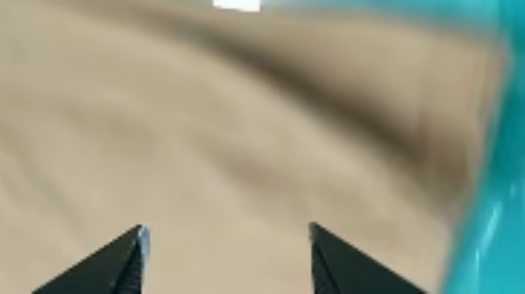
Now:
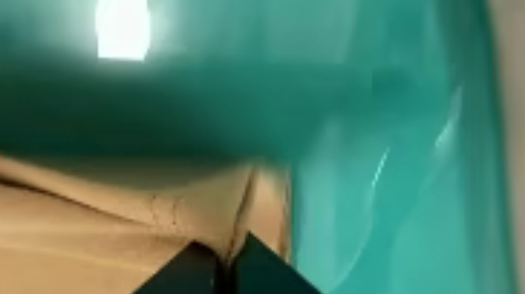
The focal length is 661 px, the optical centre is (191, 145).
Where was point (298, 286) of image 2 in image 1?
on the gripper
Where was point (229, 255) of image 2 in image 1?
on the gripper
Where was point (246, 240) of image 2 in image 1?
on the gripper
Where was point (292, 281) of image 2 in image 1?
on the gripper
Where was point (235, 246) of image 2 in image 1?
on the gripper
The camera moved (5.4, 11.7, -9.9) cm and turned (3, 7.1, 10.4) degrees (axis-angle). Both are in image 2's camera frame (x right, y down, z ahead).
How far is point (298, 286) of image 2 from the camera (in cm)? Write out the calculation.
In image 1: it moves with the camera, so can't triangulate
Depth by eye ≈ 12.7 cm
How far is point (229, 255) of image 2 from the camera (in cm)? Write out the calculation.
In image 1: it moves with the camera, so can't triangulate
Depth by eye ≈ 15.1 cm
